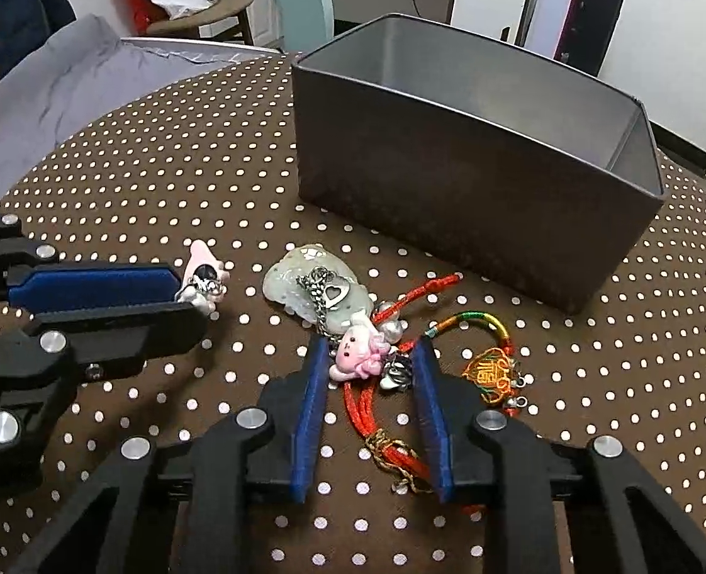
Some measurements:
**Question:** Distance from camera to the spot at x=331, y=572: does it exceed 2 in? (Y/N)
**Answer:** Y

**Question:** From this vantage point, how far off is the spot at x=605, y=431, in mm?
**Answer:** 114 mm

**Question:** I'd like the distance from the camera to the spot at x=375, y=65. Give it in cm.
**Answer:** 17.9 cm

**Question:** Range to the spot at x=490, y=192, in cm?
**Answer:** 12.2 cm

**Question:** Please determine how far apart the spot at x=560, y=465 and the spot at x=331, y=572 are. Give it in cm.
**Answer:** 7.0 cm

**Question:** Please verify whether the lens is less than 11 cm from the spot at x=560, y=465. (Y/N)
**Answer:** Y

